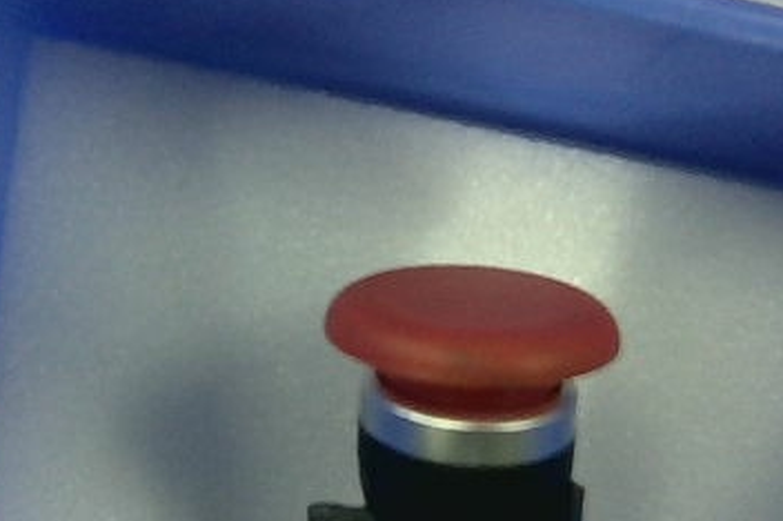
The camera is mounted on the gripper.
Question: I'd like the real length of the red button, please.
Answer: Lengthwise, the red button comes in at around 1.5 inches.

